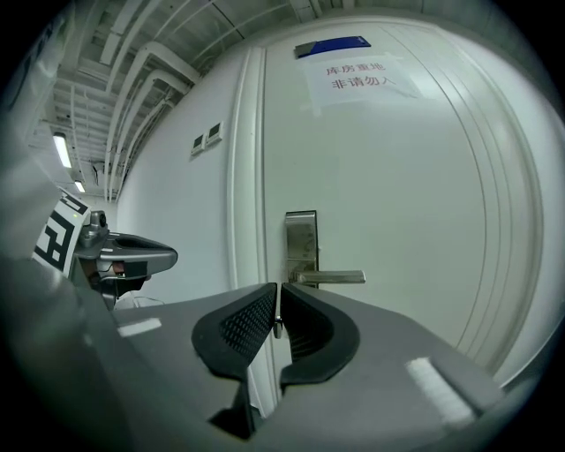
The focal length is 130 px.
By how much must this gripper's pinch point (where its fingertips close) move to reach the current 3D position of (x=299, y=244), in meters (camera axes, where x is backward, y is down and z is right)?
(-0.169, -0.009, 0.043)

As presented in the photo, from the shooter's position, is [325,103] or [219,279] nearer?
[325,103]

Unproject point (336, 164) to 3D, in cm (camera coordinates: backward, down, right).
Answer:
(-25.4, -12.2, 11.4)

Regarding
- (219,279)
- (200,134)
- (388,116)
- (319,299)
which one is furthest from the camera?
(200,134)

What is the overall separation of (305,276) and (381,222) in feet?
0.582

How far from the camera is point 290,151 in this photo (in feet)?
0.973

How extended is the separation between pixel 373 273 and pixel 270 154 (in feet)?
1.168

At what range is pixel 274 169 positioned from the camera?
1.023 ft

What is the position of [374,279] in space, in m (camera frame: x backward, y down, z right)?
(-0.221, 0.112, 0.182)

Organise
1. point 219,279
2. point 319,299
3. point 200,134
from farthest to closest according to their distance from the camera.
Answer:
point 200,134 → point 219,279 → point 319,299

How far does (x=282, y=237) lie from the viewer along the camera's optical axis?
0.300 meters

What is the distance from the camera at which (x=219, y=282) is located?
39.0 centimetres

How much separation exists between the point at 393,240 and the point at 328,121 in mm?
293

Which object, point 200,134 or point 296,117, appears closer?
point 296,117

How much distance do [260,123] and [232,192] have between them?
22.1 centimetres

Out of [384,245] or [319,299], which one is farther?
[384,245]

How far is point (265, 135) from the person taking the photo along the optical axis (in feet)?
1.066

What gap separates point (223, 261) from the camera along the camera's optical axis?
380 millimetres

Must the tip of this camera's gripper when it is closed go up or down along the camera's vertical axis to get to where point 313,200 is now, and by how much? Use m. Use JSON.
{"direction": "up", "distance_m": 0.100}

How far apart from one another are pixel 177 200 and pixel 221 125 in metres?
0.375

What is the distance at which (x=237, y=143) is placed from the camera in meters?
0.346

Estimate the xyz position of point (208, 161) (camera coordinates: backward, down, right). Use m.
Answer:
(-0.426, -0.223, -0.268)

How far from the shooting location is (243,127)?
34.5cm

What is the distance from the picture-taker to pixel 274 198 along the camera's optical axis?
0.311 metres

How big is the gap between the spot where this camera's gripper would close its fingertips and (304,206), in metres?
0.204

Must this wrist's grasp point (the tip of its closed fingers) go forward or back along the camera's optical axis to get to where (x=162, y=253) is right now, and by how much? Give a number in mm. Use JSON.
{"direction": "forward", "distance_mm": 28}

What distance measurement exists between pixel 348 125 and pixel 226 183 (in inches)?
14.20
